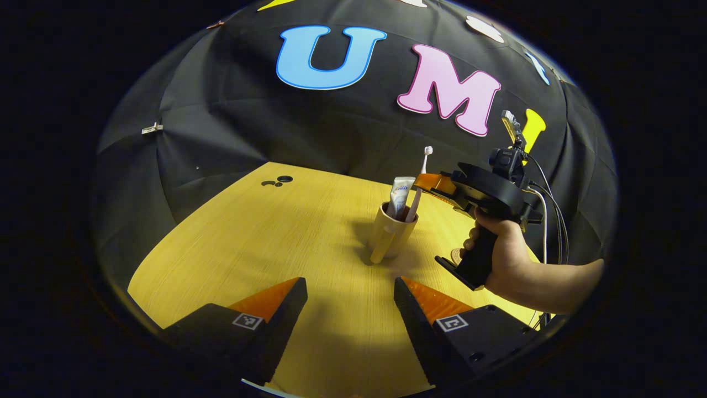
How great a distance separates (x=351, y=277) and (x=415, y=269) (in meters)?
0.138

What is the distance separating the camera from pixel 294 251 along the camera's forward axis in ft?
1.009

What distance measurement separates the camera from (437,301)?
0.096 meters

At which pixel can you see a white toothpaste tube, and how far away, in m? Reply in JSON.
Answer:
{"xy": [400, 194], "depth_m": 0.314}

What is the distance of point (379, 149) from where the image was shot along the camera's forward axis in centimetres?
56.2

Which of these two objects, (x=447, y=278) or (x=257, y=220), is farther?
(x=257, y=220)

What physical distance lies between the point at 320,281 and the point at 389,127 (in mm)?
511

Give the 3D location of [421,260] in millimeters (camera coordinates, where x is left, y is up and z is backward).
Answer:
(-150, -137, -354)

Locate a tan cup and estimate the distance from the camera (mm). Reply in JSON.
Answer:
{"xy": [391, 234], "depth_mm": 265}

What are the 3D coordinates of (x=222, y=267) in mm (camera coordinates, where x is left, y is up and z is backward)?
(225, -122, -225)

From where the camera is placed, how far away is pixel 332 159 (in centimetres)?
60.8

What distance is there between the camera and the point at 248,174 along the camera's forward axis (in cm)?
53.2

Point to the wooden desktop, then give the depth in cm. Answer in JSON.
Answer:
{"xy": [276, 237], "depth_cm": 32.6}

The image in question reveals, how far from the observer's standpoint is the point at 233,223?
32.4cm

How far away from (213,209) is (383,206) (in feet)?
1.331

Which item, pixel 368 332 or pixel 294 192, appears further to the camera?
pixel 294 192

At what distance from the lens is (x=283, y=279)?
9.78 inches

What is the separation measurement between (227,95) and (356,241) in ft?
2.278

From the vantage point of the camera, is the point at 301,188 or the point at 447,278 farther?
the point at 301,188

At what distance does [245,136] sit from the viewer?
1.665 ft

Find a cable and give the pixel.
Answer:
(544, 221)
